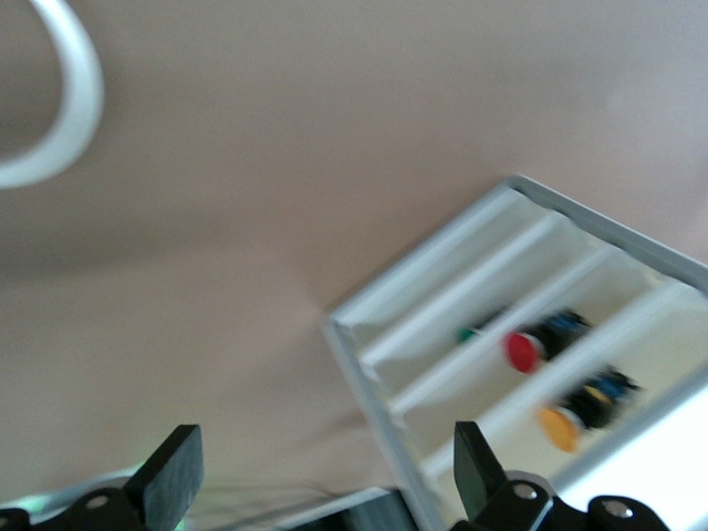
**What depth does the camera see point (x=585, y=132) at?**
19.8 inches

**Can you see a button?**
yep

